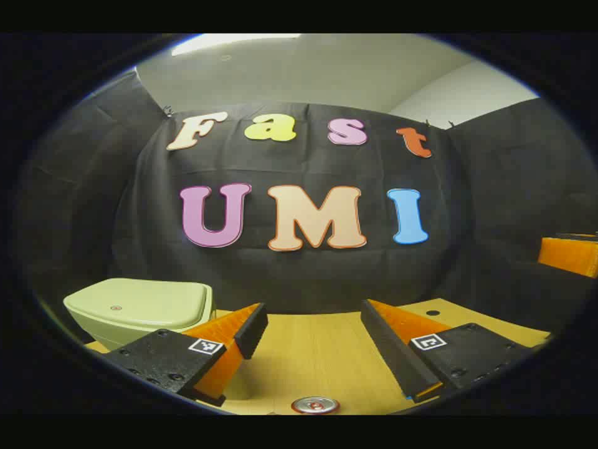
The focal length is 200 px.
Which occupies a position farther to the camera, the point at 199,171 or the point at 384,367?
the point at 199,171

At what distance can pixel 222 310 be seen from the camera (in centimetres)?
67.7

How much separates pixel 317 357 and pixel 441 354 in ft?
1.731

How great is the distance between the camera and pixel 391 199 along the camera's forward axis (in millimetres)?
704

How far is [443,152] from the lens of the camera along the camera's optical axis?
28.23 inches

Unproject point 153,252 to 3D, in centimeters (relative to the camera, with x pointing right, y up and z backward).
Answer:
(-65.2, -13.6, -69.3)

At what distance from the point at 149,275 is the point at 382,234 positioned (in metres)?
1.041

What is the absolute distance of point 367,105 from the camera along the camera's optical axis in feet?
5.077

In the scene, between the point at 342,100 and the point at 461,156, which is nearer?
the point at 461,156

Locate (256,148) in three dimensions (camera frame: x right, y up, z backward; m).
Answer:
(-0.174, 0.351, -0.732)

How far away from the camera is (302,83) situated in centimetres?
133.3

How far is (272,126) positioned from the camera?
76.2cm

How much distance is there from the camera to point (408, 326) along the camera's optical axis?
0.287ft

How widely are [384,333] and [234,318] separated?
9.6 cm

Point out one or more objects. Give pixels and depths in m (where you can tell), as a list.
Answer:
- pop can (315,405)
- smooth wooden desktop (311,361): 0.412 m

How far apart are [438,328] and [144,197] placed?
1.047 meters

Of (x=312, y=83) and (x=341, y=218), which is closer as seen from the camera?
(x=341, y=218)

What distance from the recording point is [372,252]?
68.4cm
